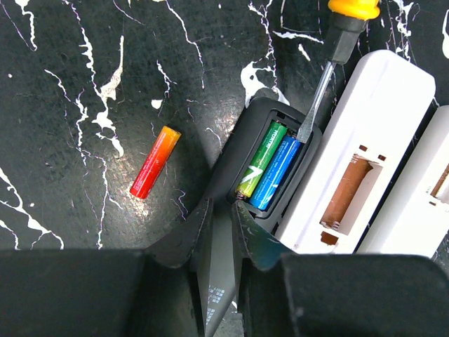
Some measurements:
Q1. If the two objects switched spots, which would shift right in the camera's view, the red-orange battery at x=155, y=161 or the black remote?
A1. The red-orange battery.

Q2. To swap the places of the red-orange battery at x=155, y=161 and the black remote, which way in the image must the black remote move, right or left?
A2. Left.

